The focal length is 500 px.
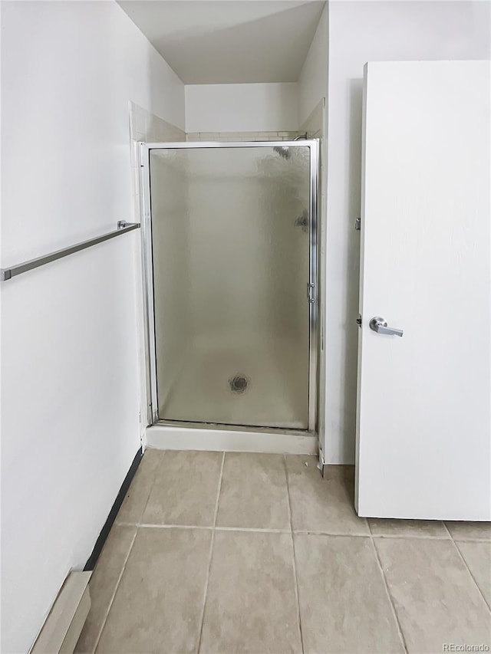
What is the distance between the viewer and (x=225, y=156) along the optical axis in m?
2.34

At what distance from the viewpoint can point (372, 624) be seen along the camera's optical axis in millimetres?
1538

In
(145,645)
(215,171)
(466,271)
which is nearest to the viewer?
(145,645)

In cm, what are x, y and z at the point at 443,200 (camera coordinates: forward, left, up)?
(182, -72, 46)

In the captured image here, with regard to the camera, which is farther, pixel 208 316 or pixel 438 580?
pixel 208 316

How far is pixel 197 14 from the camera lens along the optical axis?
2.18 metres

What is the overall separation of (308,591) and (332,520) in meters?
0.40

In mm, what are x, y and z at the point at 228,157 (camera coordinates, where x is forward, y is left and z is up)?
(2338, 81, 797)

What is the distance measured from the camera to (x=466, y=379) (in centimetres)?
192

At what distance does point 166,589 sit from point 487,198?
1.78m

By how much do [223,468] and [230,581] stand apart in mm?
739

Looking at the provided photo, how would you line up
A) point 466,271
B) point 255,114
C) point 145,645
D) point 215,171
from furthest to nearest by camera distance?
point 255,114, point 215,171, point 466,271, point 145,645

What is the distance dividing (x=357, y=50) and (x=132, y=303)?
146cm

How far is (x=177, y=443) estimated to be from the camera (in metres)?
2.59

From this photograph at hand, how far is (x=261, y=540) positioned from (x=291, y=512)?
22cm

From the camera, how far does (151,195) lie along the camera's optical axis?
2.43 metres

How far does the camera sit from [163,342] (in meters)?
2.59

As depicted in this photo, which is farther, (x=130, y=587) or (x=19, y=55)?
(x=130, y=587)

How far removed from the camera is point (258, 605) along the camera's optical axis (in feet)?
5.29

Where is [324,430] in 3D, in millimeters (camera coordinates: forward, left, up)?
(2363, -377, -492)

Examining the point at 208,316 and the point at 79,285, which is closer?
the point at 79,285

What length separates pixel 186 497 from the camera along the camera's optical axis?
2189 millimetres

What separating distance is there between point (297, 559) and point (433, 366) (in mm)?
887
